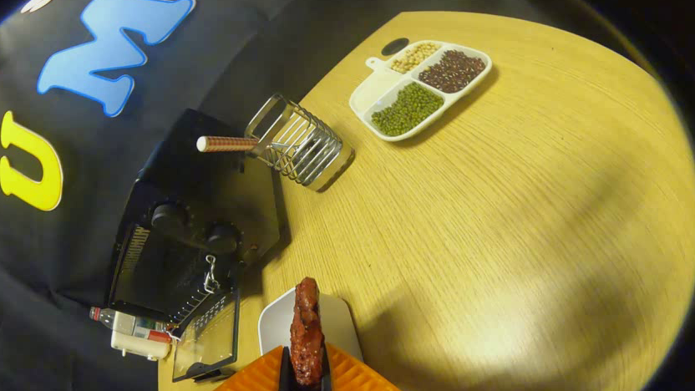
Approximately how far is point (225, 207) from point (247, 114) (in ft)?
1.05

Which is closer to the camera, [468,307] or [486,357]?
[486,357]

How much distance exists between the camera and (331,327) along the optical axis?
16.0cm

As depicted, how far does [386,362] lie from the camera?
150 millimetres

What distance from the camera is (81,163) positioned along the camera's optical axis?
39.7 cm

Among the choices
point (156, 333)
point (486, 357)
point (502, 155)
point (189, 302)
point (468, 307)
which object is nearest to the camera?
point (486, 357)

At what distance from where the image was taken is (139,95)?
39.4 centimetres

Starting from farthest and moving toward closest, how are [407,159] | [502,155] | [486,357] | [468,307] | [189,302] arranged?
1. [189,302]
2. [407,159]
3. [502,155]
4. [468,307]
5. [486,357]

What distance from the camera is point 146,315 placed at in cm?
30.6

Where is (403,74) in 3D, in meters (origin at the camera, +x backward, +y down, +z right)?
(-0.273, -0.157, 0.068)

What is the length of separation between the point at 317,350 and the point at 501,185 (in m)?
0.16

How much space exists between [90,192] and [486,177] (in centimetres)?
78.3

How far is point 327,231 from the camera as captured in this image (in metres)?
0.27

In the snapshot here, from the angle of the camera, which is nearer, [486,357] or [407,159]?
[486,357]

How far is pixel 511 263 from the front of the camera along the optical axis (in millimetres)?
134

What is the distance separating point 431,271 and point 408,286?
0.02 meters

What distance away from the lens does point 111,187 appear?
465mm

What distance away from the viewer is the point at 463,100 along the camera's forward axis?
0.22 meters

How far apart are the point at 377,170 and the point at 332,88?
9.97 inches

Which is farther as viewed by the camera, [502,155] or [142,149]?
[142,149]

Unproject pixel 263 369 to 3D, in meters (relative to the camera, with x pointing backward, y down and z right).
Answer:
(-0.089, 0.085, -0.034)

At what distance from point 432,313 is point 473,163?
0.12 meters

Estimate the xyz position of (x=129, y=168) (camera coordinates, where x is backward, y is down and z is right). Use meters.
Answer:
(-0.463, -0.095, -0.489)
